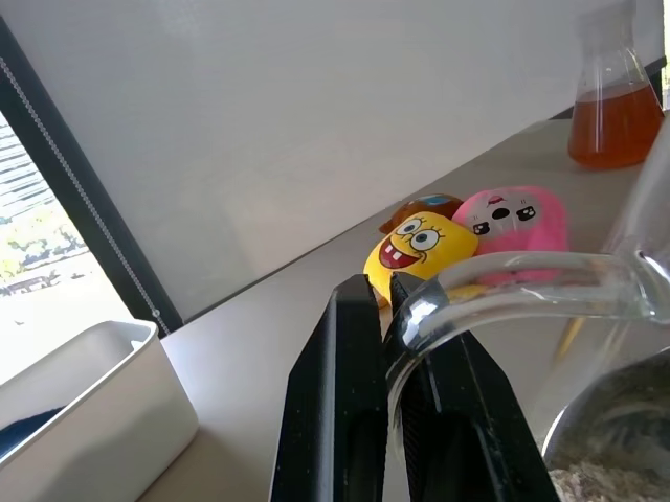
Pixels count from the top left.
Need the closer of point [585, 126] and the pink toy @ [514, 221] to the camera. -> The pink toy @ [514, 221]
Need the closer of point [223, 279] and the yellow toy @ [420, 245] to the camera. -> The yellow toy @ [420, 245]
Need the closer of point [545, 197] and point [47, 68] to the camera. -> Point [545, 197]
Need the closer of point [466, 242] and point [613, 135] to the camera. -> Point [466, 242]
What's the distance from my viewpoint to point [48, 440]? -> Approximately 21.1 cm
